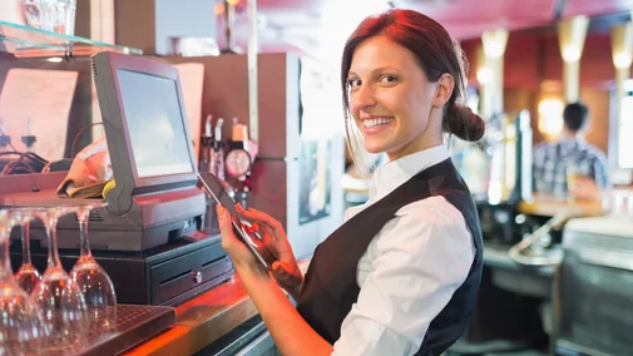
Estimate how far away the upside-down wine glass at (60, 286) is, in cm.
120.3
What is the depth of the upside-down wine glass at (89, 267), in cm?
129.0
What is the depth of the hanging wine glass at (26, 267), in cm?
123.5
